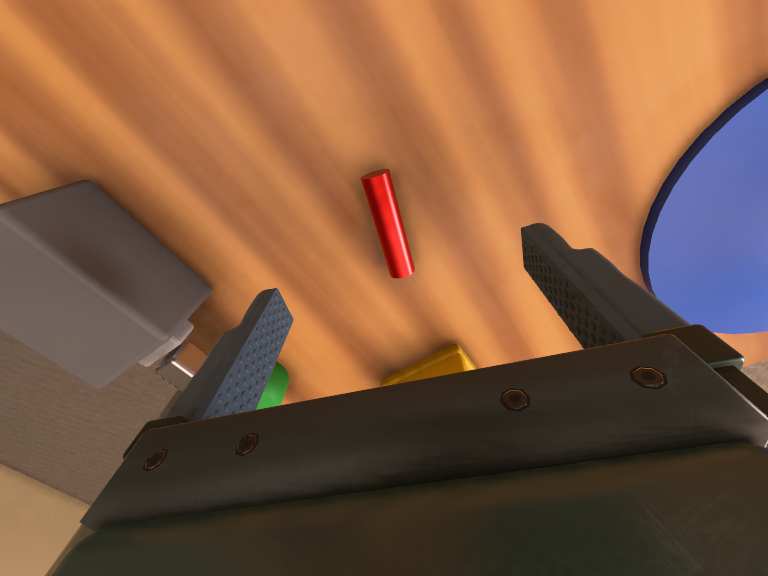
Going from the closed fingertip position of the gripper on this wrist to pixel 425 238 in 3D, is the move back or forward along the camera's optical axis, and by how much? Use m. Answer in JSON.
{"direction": "forward", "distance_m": 0.048}

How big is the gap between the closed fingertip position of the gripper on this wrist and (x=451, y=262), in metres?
0.068

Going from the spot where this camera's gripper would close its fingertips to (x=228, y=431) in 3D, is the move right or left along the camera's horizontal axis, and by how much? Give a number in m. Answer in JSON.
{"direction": "left", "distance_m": 0.038}

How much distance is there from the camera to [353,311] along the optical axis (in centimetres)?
23.0

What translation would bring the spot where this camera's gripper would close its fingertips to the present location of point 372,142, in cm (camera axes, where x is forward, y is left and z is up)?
(2.2, 1.2, 7.1)

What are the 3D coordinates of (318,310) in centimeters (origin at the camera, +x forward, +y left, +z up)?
(23.0, 4.5, -1.6)

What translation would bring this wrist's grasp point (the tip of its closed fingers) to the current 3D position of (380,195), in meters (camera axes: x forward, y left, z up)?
(0.020, 0.008, 0.043)

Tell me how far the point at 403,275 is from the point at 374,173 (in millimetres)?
59

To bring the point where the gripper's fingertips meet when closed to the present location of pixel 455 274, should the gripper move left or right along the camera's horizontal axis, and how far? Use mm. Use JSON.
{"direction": "right", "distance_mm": 40}

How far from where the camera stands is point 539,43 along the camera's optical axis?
0.151 meters

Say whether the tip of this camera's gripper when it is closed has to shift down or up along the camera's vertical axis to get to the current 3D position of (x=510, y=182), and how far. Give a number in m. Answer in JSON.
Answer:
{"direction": "up", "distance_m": 0.053}

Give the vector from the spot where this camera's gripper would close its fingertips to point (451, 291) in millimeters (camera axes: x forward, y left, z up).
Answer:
(67, -39, -7)

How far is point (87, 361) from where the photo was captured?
184 millimetres

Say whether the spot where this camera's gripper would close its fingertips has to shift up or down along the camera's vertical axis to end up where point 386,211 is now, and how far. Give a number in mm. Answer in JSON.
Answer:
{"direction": "up", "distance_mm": 36}

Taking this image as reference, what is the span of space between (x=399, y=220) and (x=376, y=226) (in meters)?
0.013

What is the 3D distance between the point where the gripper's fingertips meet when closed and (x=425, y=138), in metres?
0.077

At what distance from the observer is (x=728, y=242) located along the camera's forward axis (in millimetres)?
185

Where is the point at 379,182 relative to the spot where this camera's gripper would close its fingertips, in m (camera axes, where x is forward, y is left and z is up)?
(0.017, 0.008, 0.049)

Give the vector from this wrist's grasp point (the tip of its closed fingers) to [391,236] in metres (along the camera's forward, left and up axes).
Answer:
(0.031, 0.002, 0.024)

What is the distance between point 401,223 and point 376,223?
0.014 metres
